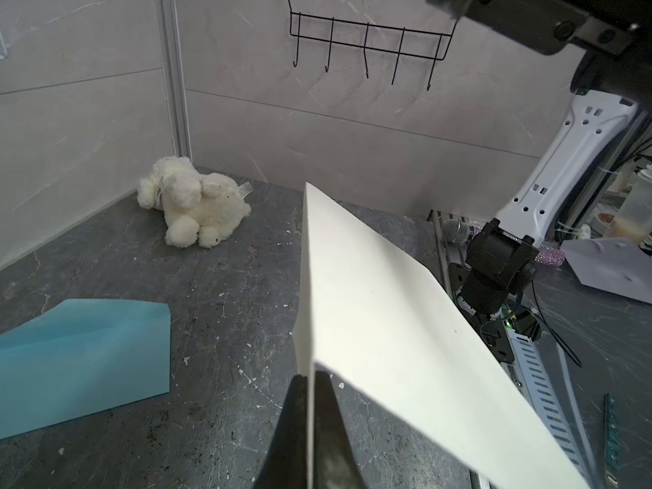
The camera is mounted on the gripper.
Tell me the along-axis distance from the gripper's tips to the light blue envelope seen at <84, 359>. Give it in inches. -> 7.9
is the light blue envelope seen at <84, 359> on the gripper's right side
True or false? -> False
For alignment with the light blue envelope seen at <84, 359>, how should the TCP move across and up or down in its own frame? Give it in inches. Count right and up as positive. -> (-11.0, -8.5)
